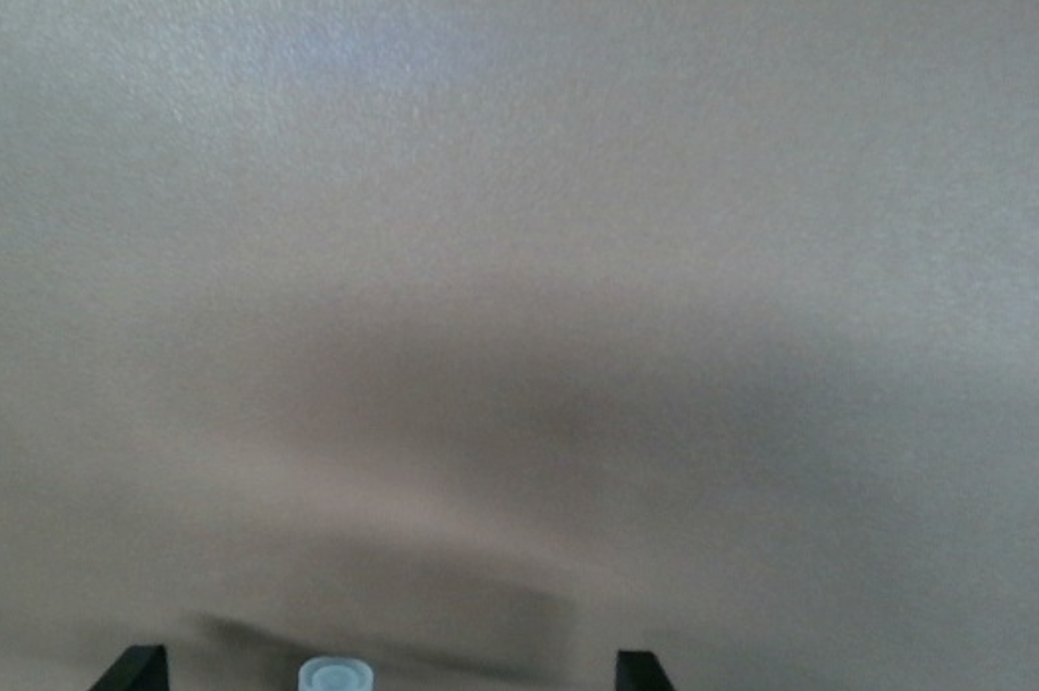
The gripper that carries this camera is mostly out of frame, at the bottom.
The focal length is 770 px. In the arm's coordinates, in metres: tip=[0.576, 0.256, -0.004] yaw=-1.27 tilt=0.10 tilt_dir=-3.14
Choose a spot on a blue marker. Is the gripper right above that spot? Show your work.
Blue marker: at (334, 686)
Going straight down, the gripper lands at: (400, 668)
Error right in the picture ≈ -0.014 m
Error up in the picture ≈ -0.003 m
Picture right, in the arm's axes = (cos(yaw), sin(yaw)) = (cos(-1.27), sin(-1.27)) = (0.296, -0.955)
Picture up, in the arm's axes = (-sin(yaw), cos(yaw)) = (0.955, 0.296)
Move = error right × picture right + error up × picture up = -0.014 × (0.296, -0.955) + (-0.003) × (0.955, 0.296) = (-0.007, 0.012) m
New position = tip + move = (0.576, 0.256) + (-0.007, 0.012) = (0.569, 0.268) m
Distance to move = √((-0.007)² + 0.012²) = 0.014 m
Lined up (within 0.02 m)? 0.014 < 0.02, so yes
